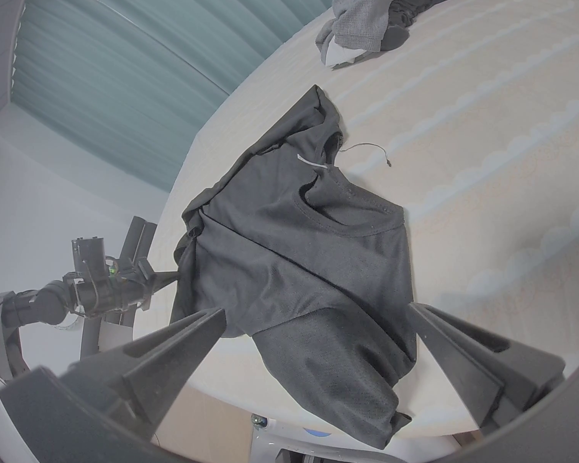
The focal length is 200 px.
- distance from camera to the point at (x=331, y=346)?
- approx. 13.2 cm
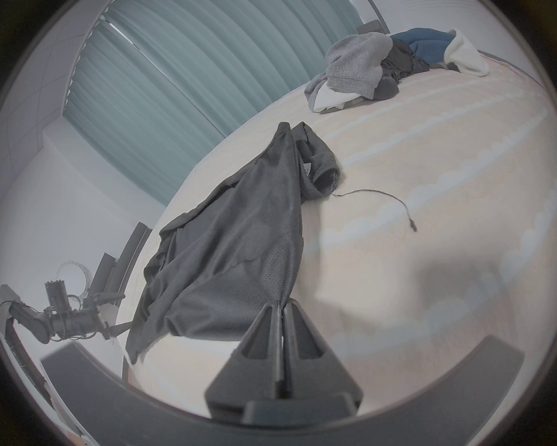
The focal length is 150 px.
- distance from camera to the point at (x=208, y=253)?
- approx. 17.5 cm
